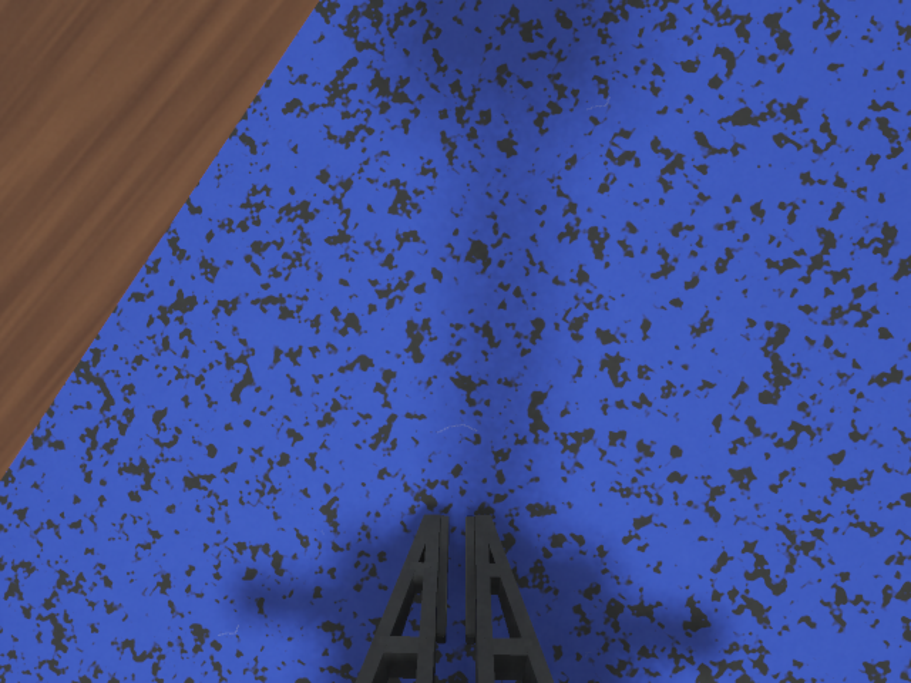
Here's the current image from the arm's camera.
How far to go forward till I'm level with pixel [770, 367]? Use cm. 2
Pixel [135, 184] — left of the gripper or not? yes
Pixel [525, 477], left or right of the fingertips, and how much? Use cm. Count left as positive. -2
